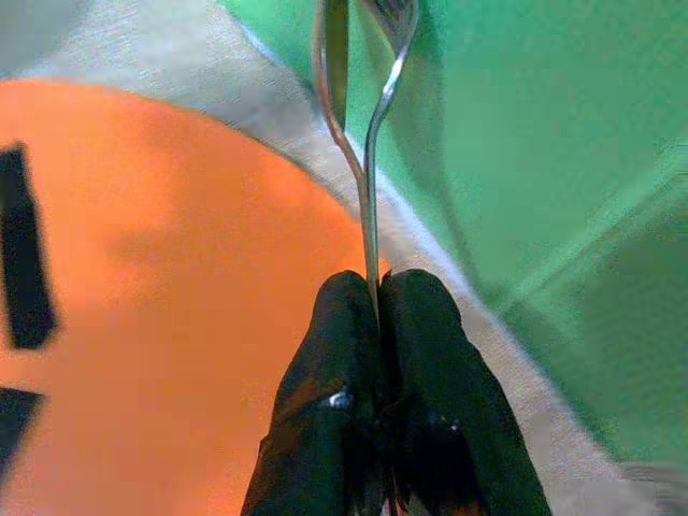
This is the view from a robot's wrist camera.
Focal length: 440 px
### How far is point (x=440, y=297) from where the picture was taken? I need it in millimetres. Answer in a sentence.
Point (x=440, y=297) sits 82 millimeters from the camera.

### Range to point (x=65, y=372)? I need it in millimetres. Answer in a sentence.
Point (x=65, y=372) appears at a camera distance of 152 millimeters.

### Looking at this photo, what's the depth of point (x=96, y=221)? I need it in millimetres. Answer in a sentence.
Point (x=96, y=221) is at a depth of 178 millimeters.

